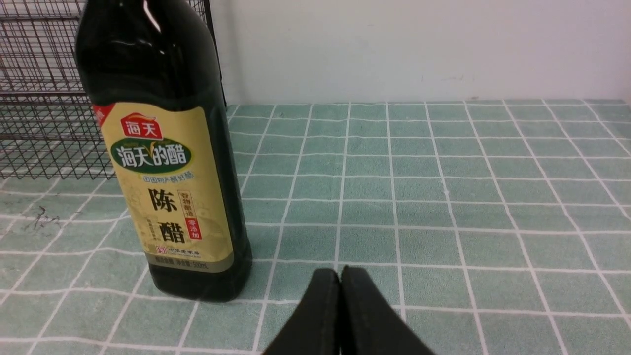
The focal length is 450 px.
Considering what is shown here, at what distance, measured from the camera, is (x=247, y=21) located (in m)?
0.531

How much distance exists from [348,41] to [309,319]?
0.491m

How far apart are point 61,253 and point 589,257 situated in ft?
1.364

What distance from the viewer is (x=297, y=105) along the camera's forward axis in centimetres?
58.0

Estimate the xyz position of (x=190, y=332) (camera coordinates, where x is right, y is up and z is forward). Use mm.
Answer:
(-90, -98, 300)

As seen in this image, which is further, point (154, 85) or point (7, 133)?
point (7, 133)

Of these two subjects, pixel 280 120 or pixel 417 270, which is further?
pixel 280 120

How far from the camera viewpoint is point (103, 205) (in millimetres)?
419

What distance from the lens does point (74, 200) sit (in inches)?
16.87

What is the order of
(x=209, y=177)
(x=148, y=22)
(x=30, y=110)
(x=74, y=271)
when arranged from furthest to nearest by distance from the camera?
(x=30, y=110)
(x=74, y=271)
(x=209, y=177)
(x=148, y=22)

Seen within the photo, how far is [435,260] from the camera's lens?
1.126 feet

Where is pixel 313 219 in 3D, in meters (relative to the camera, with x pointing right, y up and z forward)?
(-0.010, -0.029, 0.391)

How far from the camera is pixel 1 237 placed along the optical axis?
0.388m

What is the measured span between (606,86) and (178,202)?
0.523 metres

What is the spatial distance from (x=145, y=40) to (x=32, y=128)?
16.68 inches

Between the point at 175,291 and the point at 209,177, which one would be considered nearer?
the point at 209,177

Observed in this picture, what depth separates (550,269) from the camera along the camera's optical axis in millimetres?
330

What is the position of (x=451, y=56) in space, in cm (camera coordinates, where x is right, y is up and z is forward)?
(15.1, 15.4, 53.7)

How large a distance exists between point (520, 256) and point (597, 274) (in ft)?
0.170

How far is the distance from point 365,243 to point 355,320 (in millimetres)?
276

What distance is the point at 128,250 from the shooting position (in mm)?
368

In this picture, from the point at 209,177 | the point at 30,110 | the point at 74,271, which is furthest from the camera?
the point at 30,110

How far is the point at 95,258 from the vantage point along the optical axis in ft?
1.186
